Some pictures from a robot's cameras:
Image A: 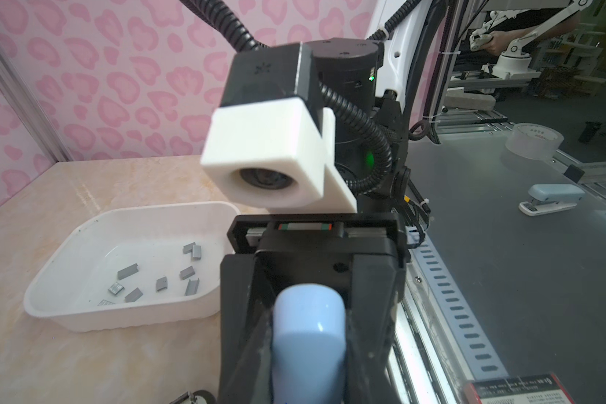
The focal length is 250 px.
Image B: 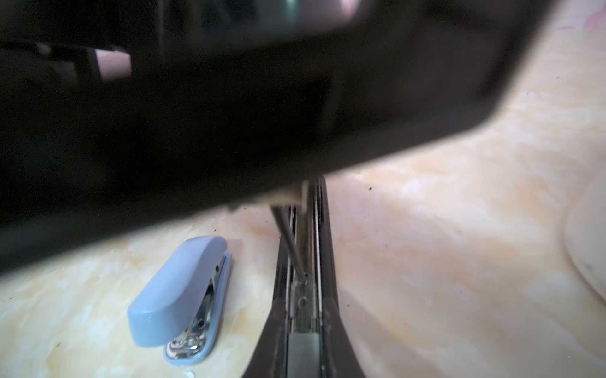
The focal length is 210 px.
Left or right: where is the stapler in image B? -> Left
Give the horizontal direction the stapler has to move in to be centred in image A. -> Left
